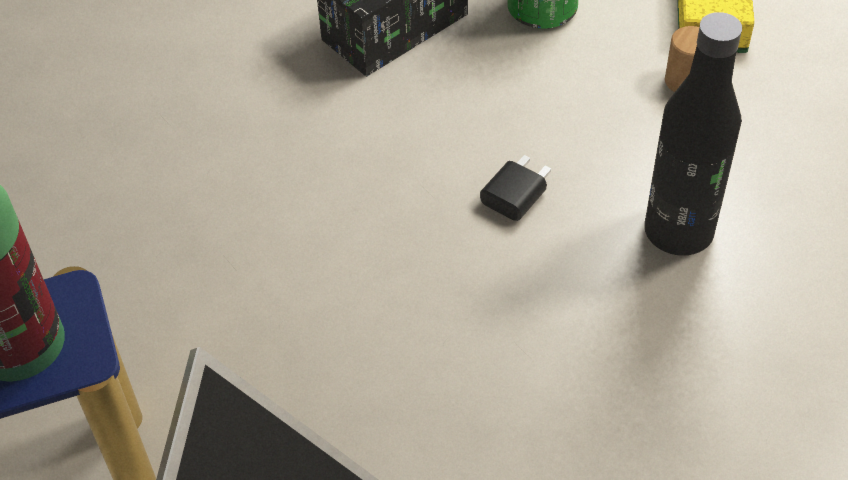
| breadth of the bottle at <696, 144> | 5.9 centimeters |
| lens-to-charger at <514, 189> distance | 113.2 centimeters |
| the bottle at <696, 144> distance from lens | 100.2 centimeters |
